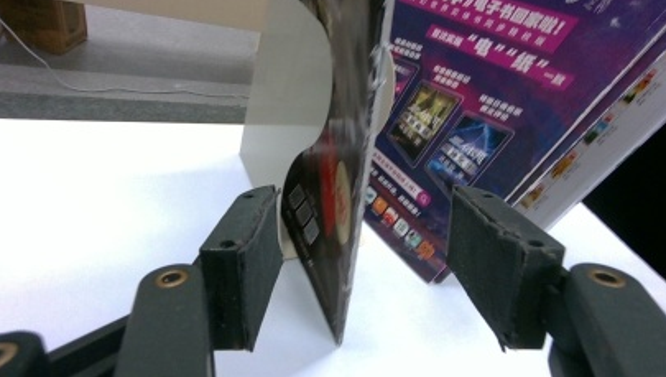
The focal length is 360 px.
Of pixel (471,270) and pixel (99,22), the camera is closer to pixel (471,270).
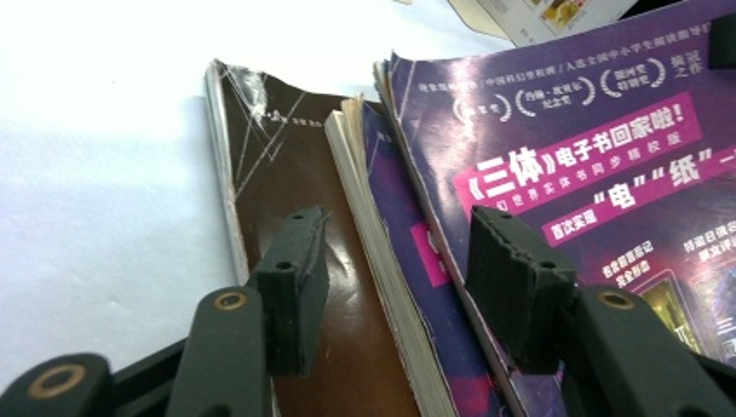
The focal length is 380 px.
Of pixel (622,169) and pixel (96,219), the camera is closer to pixel (96,219).
